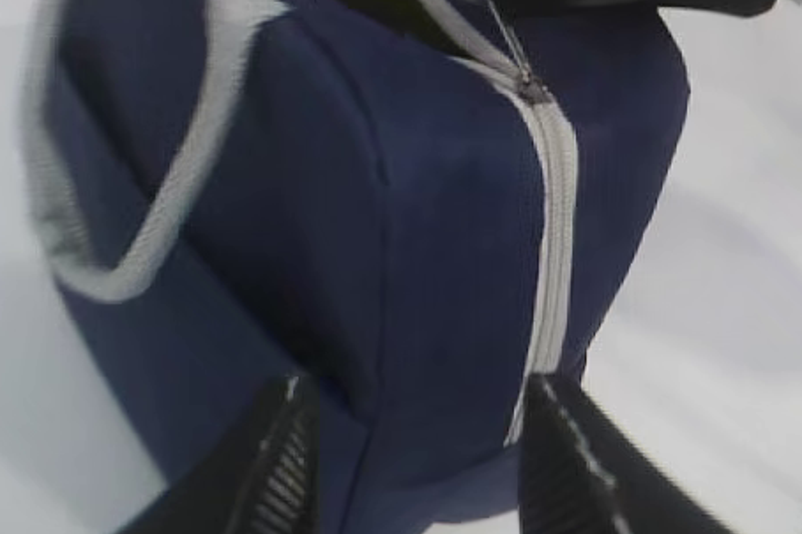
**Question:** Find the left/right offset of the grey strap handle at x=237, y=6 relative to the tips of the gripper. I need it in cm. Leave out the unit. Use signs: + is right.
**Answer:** -4.3

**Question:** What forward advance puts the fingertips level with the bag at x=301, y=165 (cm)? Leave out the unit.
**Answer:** 10.1

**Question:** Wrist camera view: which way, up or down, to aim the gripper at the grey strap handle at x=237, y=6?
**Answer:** up

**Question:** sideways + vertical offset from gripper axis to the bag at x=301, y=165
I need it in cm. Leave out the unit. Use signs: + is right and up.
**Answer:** (-2.9, 1.0)

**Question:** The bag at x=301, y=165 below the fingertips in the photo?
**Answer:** no

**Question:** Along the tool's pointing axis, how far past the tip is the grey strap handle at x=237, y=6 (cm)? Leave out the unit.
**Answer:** 11.0

